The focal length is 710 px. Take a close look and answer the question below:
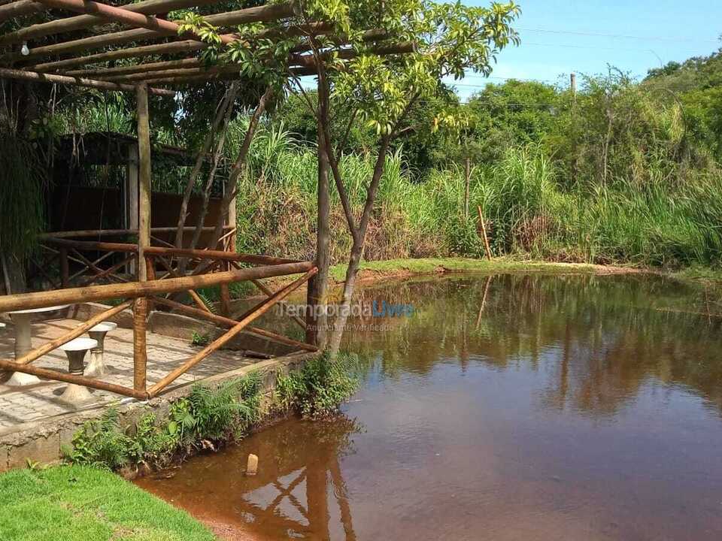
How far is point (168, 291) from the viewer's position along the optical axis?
4845mm

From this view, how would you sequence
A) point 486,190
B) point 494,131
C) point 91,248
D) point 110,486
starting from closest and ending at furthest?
1. point 110,486
2. point 91,248
3. point 486,190
4. point 494,131

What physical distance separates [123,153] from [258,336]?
4.73 metres

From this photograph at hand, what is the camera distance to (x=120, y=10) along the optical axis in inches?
168

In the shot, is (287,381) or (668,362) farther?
(668,362)

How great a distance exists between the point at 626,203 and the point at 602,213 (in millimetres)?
588

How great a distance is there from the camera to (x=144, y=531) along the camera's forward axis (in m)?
3.60

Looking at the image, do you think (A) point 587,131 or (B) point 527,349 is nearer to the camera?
(B) point 527,349

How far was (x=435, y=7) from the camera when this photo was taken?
526 centimetres

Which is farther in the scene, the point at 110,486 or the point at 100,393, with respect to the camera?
the point at 100,393

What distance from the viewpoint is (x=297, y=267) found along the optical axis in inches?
239

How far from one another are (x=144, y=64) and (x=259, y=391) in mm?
3018

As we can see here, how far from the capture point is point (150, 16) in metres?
4.53

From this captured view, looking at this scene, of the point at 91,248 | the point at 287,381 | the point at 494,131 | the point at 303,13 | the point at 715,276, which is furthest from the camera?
the point at 494,131

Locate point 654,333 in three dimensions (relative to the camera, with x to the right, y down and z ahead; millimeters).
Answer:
(4157, 889, 10135)

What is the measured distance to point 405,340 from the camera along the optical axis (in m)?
9.47

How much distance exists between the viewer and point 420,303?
39.5 ft

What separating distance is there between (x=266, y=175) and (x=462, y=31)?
862 centimetres

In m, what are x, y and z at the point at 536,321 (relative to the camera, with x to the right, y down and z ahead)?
(2.67, 0.78, 10.87)

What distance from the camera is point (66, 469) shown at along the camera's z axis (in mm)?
4143

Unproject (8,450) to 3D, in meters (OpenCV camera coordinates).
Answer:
(-2.00, 1.02, 3.99)

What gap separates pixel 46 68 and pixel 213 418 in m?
3.78

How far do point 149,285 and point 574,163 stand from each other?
17606mm
